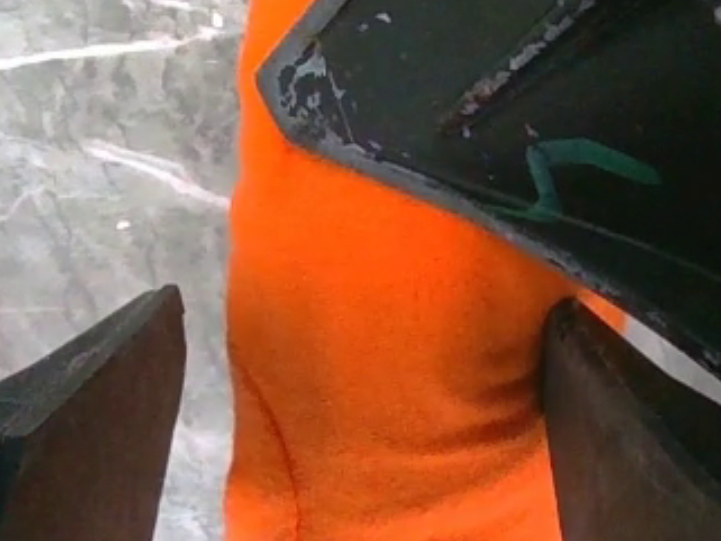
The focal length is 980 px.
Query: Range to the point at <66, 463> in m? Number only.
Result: 0.100
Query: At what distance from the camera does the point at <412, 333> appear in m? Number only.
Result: 0.142
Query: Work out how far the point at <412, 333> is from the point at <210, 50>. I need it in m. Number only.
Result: 0.063
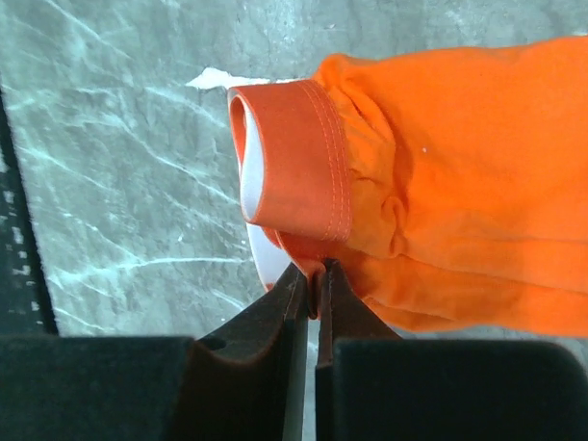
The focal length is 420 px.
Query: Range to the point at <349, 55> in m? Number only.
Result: 0.155
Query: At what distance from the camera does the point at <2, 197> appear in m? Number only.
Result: 0.235
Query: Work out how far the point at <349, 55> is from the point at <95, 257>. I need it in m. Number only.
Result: 0.165
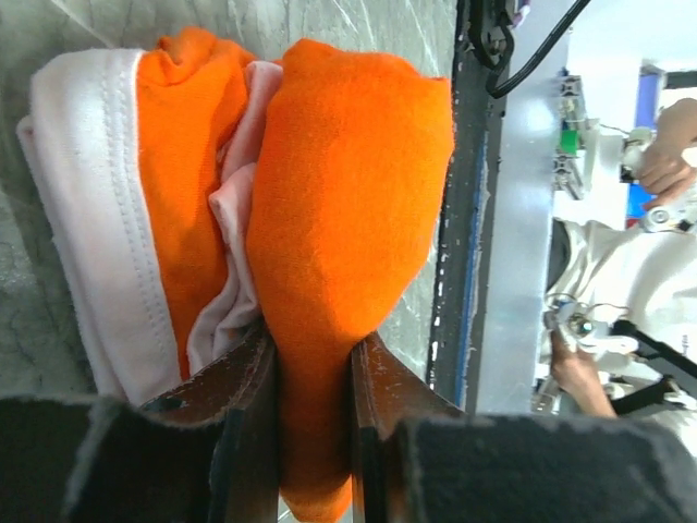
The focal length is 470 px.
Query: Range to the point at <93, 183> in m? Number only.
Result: 0.087
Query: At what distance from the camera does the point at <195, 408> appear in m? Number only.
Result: 0.073
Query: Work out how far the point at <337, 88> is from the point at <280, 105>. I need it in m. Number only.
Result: 0.013
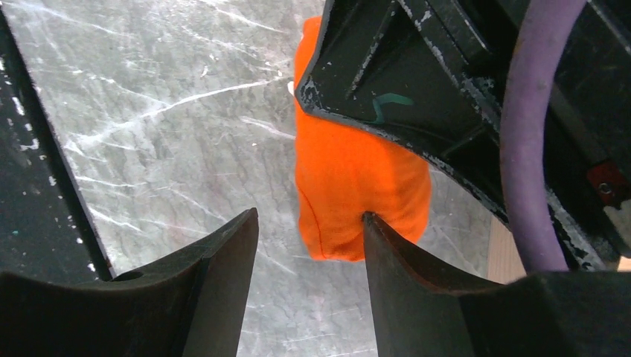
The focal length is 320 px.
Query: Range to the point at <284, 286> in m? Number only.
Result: 0.220
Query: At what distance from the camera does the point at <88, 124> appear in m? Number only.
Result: 0.176
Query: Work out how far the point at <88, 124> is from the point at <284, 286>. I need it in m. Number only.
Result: 0.153
